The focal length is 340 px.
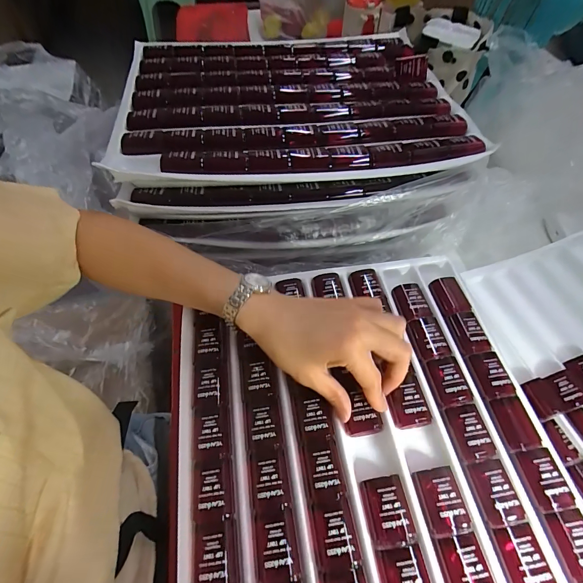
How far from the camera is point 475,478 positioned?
26.1 centimetres

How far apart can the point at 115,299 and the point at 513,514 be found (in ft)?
2.739

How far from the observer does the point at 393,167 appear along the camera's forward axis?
33.7 cm

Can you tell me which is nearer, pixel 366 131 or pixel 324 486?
pixel 324 486

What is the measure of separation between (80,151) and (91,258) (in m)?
0.257

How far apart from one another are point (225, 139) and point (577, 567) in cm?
45.0

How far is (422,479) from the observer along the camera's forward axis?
0.849 feet

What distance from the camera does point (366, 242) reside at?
0.422 meters

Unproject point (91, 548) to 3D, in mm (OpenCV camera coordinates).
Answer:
(-156, 201, 263)

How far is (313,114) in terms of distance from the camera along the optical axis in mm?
373

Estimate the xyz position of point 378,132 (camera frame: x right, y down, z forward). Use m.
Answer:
(0.093, -0.171, 0.362)

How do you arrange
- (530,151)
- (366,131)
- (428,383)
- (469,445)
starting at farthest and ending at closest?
(530,151)
(366,131)
(428,383)
(469,445)

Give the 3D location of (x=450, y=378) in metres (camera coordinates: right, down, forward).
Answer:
(0.142, 0.077, 0.301)

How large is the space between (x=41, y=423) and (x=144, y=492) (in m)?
0.136

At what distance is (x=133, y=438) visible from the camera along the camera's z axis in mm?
426

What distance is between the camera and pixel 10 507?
0.646ft

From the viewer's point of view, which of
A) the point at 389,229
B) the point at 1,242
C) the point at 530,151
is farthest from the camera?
the point at 530,151

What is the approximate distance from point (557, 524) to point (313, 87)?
474 mm

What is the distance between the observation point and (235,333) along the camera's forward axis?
1.042ft

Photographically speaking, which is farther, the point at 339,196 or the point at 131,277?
the point at 339,196

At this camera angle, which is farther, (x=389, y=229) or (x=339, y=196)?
(x=389, y=229)

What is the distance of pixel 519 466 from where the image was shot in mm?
269

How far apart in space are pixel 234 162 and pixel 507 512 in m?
0.359
